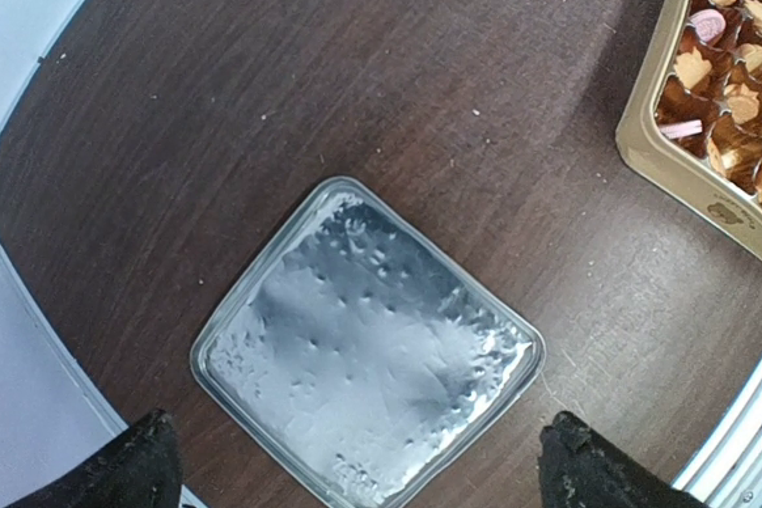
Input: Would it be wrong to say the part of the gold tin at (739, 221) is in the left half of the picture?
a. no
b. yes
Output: b.
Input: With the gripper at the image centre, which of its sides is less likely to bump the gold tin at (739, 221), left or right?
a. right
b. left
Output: b.
